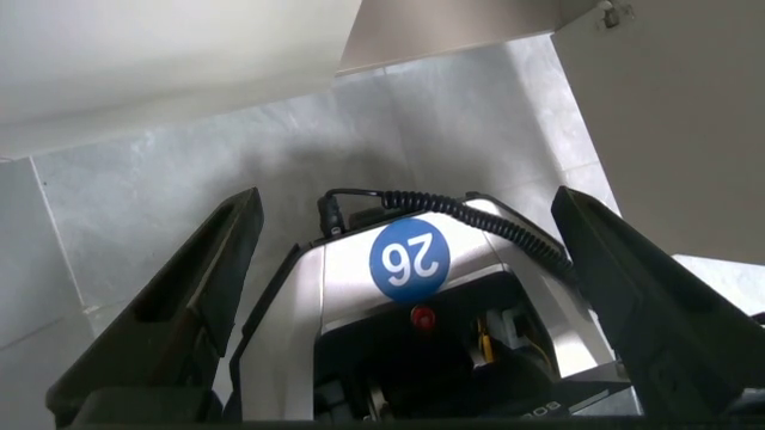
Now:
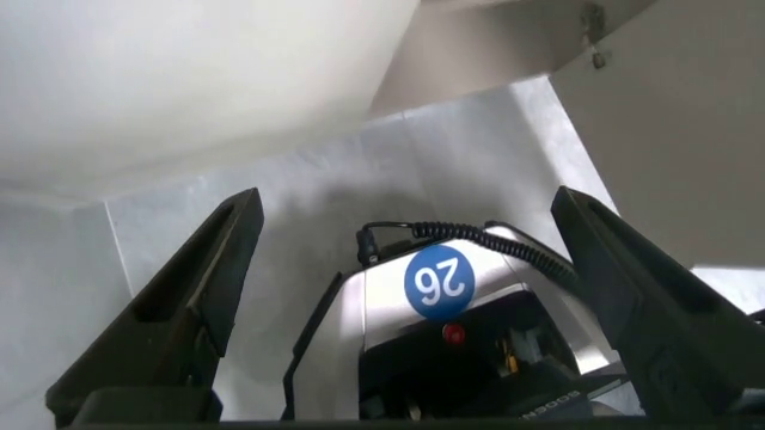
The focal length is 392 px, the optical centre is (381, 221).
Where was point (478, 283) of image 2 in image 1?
[454, 263]
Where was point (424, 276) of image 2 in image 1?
[393, 253]
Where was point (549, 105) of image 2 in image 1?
[548, 69]
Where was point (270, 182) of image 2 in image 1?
[229, 140]
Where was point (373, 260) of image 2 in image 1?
[336, 233]
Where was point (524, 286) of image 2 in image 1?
[504, 266]
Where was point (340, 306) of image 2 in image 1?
[294, 284]
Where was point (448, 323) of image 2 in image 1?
[418, 305]
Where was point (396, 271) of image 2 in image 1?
[360, 247]
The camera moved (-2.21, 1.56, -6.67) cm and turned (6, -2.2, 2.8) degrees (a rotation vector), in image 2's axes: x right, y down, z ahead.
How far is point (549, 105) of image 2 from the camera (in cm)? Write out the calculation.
Same point in image 1: (548, 69)
Lens distortion: small
With the camera's turn undone = (548, 69) rotated by (-6, 2.2, -2.8) degrees = (553, 104)
Shift in x = 553 - 549 = 4 px, too small to triangulate
Estimated depth: about 83.5 cm
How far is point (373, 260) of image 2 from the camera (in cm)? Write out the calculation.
Same point in image 1: (336, 233)
Lens distortion: small
With the camera's turn undone = (336, 233) rotated by (-6, 2.2, -2.8) degrees = (353, 276)
Shift in x = 353 - 373 = -20 px
Pixels from centre = 353 - 381 = -28 px
Depth = (focal length * move right - pixels from centre * move ahead) / shift = (392 * (-2.21) - (-28) * (-6.67)) / (-20) = (-866.32 - 186.76) / (-20) = -1053.08 / (-20) = 52.7 cm
